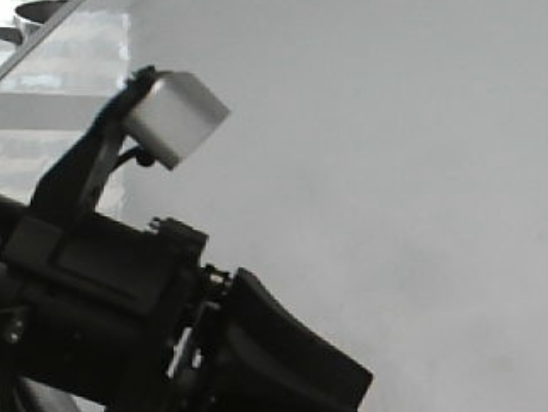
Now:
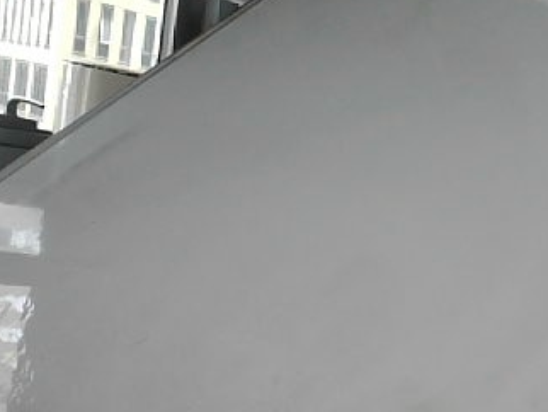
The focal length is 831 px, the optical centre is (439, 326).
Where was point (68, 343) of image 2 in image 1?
hidden
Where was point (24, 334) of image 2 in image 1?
hidden
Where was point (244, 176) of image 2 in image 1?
[312, 29]
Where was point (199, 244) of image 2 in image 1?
[265, 120]
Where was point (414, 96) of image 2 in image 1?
out of view
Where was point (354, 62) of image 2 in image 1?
out of view
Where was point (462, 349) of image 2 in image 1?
out of view
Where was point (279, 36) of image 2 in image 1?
out of view
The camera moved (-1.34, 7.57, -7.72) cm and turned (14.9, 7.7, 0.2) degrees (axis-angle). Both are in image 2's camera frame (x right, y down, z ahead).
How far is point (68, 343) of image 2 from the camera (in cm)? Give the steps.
Same point in image 1: hidden, so can't triangulate
Depth by eye ~ 64.0 cm
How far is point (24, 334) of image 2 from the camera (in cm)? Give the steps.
Same point in image 1: hidden, so can't triangulate
Depth by eye ~ 67.4 cm
